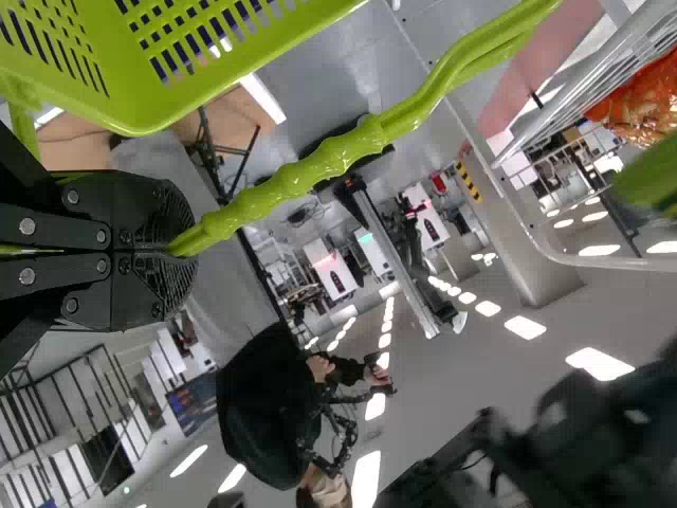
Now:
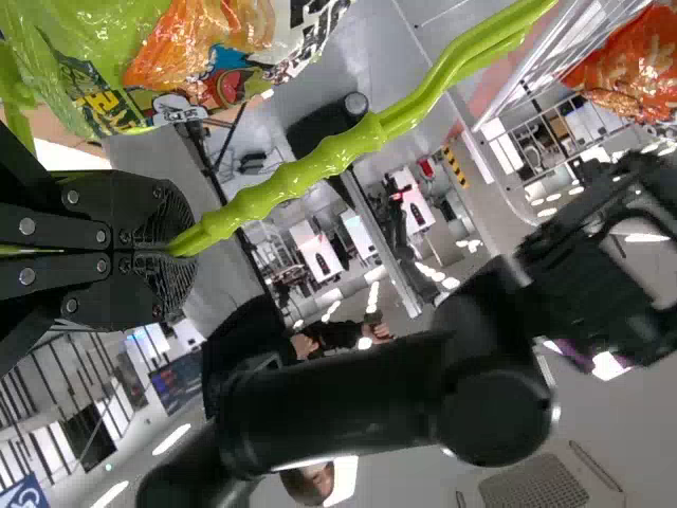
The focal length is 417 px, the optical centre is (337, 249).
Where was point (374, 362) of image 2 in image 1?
moved
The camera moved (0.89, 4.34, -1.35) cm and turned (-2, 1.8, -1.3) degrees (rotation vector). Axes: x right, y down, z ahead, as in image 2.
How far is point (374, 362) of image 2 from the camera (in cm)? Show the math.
Match in image 1: it moved, so can't triangulate
Depth by eye ≈ 28.7 cm
